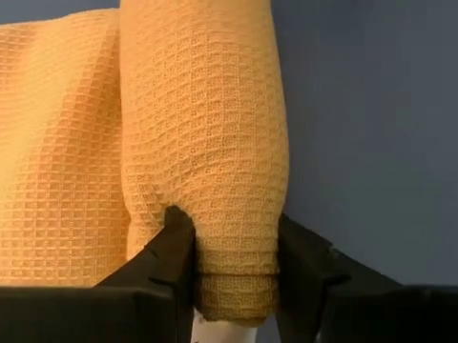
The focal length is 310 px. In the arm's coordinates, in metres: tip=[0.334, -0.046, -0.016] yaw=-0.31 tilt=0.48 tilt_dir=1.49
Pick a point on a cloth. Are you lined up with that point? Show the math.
Cloth: pixel (81, 119)
Spot straight below the gripper: (228, 229)
Offset right in the image ≈ -0.055 m
Offset up in the image ≈ 0.041 m
Image right, in the arm's axes = (cos(yaw), sin(yaw)) = (cos(-0.31), sin(-0.31)) = (0.952, -0.305)
Image up, in the arm's axes = (-sin(yaw), cos(yaw)) = (0.305, 0.952)
Move = offset right * image right + offset up * image up = -0.055 * (0.952, -0.305) + 0.041 * (0.305, 0.952) = (-0.040, 0.056) m
Target = tip + move = (0.334, -0.046) + (-0.040, 0.056) = (0.294, 0.010) m
Distance to move = sqrt((-0.040)^2 + 0.056^2) = 0.069 m
Lined up (within 0.02 m)? 0.069 >= 0.02, so no
